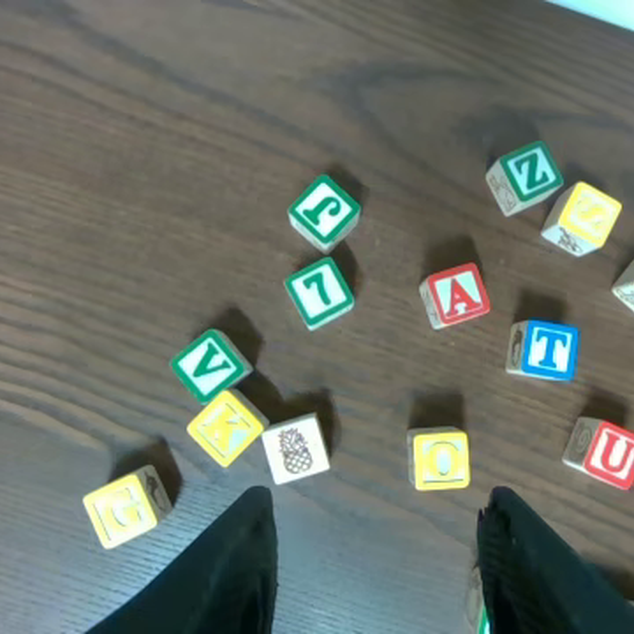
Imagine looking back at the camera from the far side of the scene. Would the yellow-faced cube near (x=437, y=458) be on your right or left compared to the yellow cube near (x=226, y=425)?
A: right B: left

B: left

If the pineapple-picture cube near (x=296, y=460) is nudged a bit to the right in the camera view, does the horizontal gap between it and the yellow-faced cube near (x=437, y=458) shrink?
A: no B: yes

B: yes

